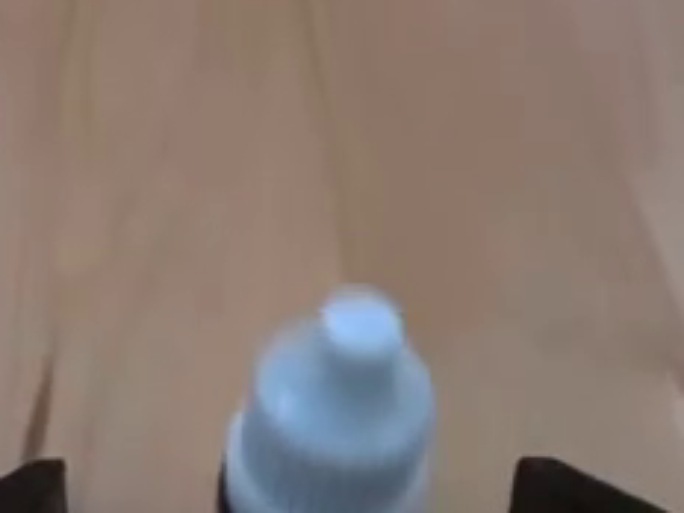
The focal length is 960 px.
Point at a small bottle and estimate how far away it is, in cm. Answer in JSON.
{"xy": [328, 431], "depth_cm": 7.3}
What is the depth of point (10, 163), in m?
0.146
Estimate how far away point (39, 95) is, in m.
0.156
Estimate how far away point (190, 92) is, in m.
0.159
